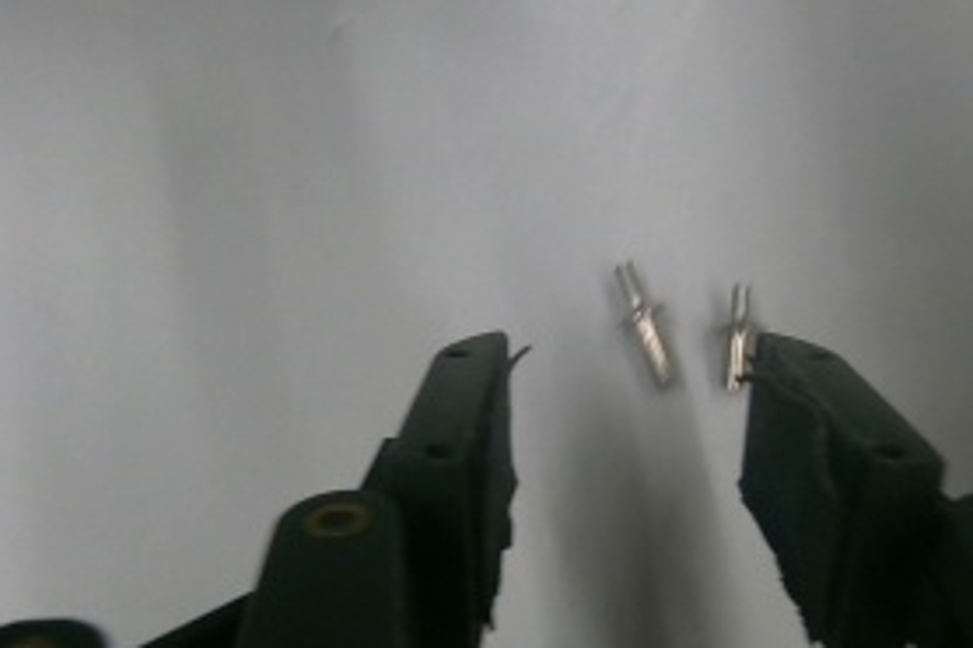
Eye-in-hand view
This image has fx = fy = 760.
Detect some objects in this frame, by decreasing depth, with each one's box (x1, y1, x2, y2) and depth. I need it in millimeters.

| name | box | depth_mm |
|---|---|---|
| small silver metal pin | [616, 263, 676, 389] | 135 |
| small silver metal pin | [724, 284, 760, 392] | 133 |

